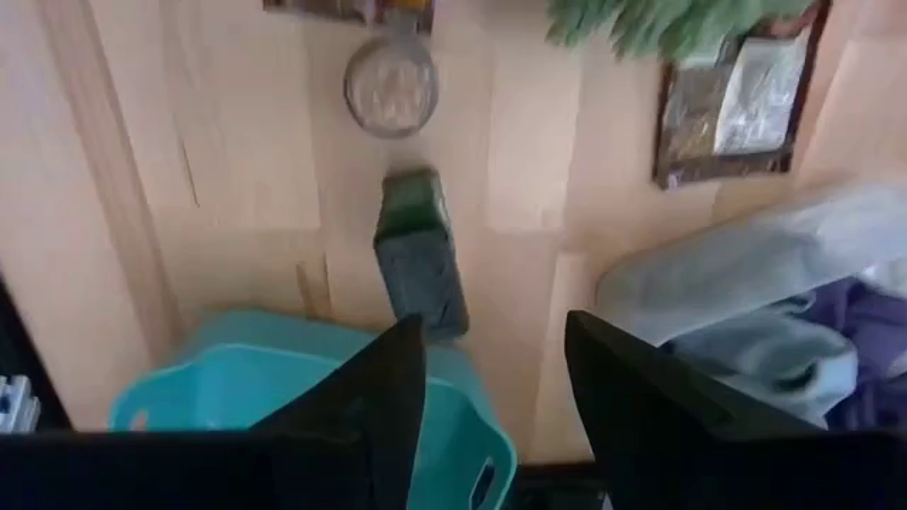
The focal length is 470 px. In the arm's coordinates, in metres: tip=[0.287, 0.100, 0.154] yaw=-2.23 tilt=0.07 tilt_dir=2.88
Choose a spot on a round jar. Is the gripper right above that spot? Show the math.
Round jar: at (390, 82)
Spot straight below the gripper: (461, 167)
Offset right in the picture ≈ -0.032 m
Offset up in the picture ≈ 0.049 m
Picture right, in the arm's axes = (cos(yaw), sin(yaw)) = (cos(-2.23), sin(-2.23)) = (-0.612, -0.790)
Picture up, in the arm's axes = (-sin(yaw), cos(yaw)) = (0.790, -0.612)
Move = offset right * picture right + offset up * picture up = -0.032 * (-0.612, -0.790) + 0.049 * (0.790, -0.612) = (0.058, -0.005) m
Target = tip + move = (0.287, 0.100) + (0.058, -0.005) = (0.345, 0.095) m
Length of the move = sqrt(0.058^2 + (-0.005)^2) = 0.058 m
Lined up (within 0.02 m)? 0.058 >= 0.02, so no
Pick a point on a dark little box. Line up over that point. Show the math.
Dark little box: at (421, 252)
Spot straight below the gripper: (461, 167)
Offset right in the picture ≈ -0.020 m
Offset up in the picture ≈ -0.015 m
Picture right, in the arm's axes = (cos(yaw), sin(yaw)) = (cos(-2.23), sin(-2.23)) = (-0.612, -0.790)
Picture up, in the arm's axes = (-sin(yaw), cos(yaw)) = (0.790, -0.612)
Move = offset right * picture right + offset up * picture up = -0.020 * (-0.612, -0.790) + (-0.015) * (0.790, -0.612) = (0.000, 0.025) m
Target = tip + move = (0.287, 0.100) + (0.000, 0.025) = (0.287, 0.125) m
Length of the move = sqrt(0.000^2 + 0.025^2) = 0.025 m
Already lined up (within 0.02 m)? 0.025 >= 0.02, so no
